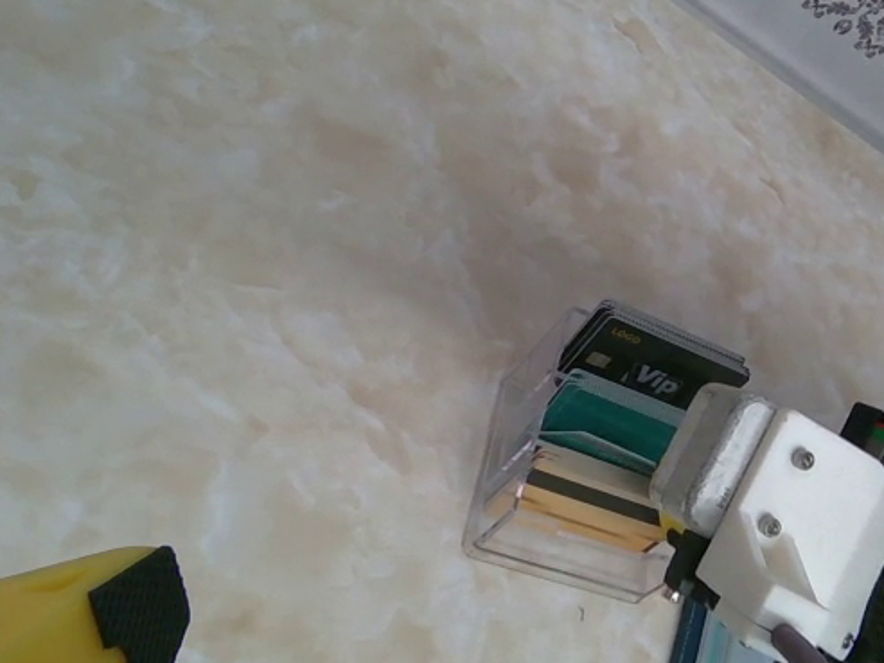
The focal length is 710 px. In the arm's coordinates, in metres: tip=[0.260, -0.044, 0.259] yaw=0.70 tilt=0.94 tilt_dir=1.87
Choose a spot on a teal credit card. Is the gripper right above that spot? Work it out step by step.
Teal credit card: at (613, 423)
Spot straight below the gripper: (251, 601)
Gap right in the image ≈ 0.143 m
Gap up in the image ≈ 0.080 m
Image right, in the arm's axes = (cos(yaw), sin(yaw)) = (cos(0.70), sin(0.70)) = (0.765, 0.644)
Image up, in the arm's axes = (-sin(yaw), cos(yaw)) = (-0.644, 0.765)
Move = gap right * image right + gap up * image up = 0.143 * (0.765, 0.644) + 0.080 * (-0.644, 0.765) = (0.058, 0.153) m
New position = tip + move = (0.260, -0.044) + (0.058, 0.153) = (0.318, 0.109) m
Distance to move = sqrt(0.058^2 + 0.153^2) = 0.164 m
Lined up (within 0.02 m)? 0.164 >= 0.02, so no
